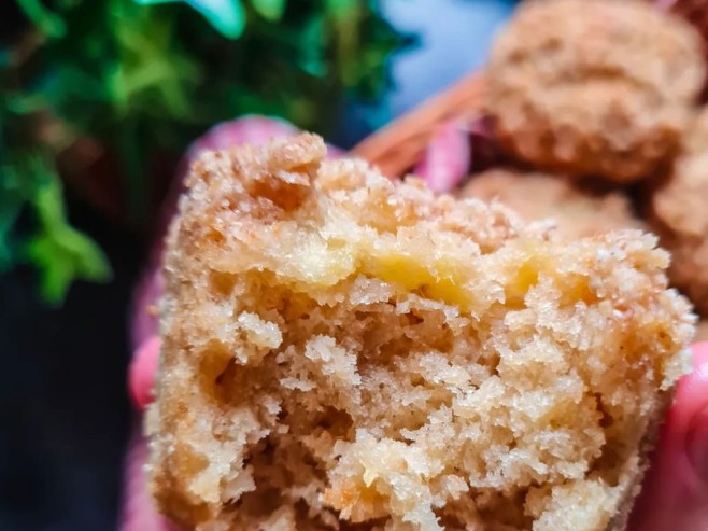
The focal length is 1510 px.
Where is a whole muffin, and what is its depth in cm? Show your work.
Position in the image: (594, 83)
Endpoints: (489, 83), (704, 81)
Size in pixels = sqrt((704 - 489)^2 + (83 - 81)^2) = 215 px
True size: about 6.2 cm
Distance = focal length * true size / size in pixels = 1510 * 6.2 / 215 = 43.5 cm
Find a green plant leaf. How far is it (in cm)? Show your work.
Position in the image: (60, 242)
Endpoints: (38, 161), (64, 298)
Size in pixels = sqrt((64 - 38)^2 + (298 - 161)^2) = 139 px
True size: about 4.1 cm
Distance = focal length * true size / size in pixels = 1510 * 4.1 / 139 = 44.5 cm
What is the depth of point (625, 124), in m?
0.427
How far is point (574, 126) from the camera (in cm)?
43.1
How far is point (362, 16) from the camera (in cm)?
46.9
